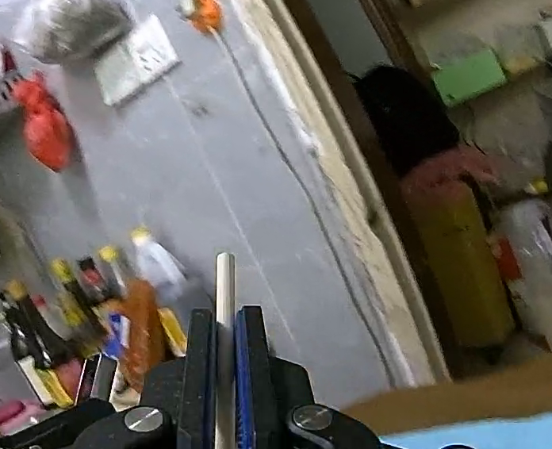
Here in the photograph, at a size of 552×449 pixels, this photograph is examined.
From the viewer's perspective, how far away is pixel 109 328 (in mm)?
902

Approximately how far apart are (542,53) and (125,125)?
1466 millimetres

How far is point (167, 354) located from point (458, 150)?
4.191 ft

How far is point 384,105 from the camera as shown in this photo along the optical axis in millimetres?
1700

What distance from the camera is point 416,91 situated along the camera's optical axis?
1634 millimetres

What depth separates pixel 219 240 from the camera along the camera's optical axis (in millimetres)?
800

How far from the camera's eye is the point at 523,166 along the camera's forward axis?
1605mm

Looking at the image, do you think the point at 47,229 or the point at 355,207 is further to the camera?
the point at 47,229

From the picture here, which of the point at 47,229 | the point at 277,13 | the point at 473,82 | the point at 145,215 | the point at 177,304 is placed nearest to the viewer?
the point at 277,13

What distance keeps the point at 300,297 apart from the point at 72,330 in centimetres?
46.7

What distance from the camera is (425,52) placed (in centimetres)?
178.9

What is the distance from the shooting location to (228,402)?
0.107m

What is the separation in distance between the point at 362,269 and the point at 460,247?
2.986ft

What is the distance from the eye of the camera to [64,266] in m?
0.955

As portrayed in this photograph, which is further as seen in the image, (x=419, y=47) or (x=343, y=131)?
(x=419, y=47)

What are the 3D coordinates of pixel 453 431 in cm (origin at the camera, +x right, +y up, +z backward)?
(14.4, -16.3, -34.4)

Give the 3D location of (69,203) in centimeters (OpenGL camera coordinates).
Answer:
(-42.8, 4.1, -95.0)

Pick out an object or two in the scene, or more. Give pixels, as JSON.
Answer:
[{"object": "pale wooden chopstick", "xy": [223, 447]}]
